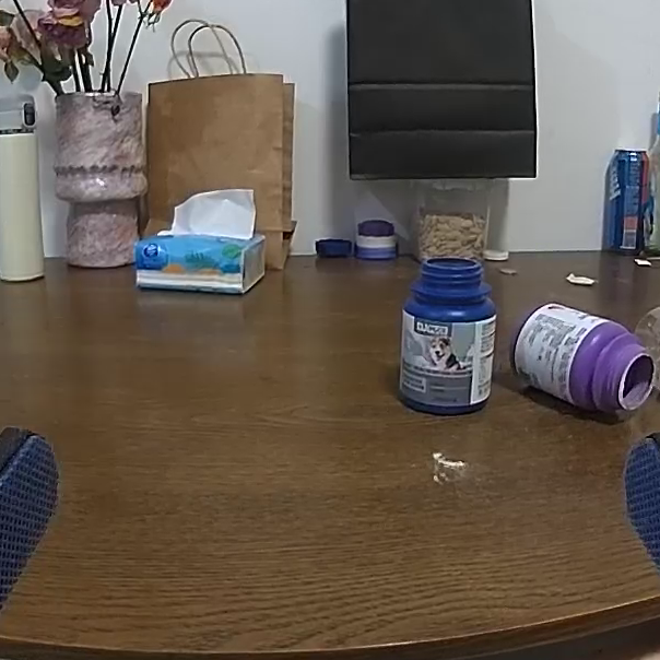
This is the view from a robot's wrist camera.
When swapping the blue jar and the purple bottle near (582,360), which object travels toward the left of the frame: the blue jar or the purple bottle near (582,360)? the purple bottle
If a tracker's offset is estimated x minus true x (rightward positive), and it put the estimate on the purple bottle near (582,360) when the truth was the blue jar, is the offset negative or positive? positive
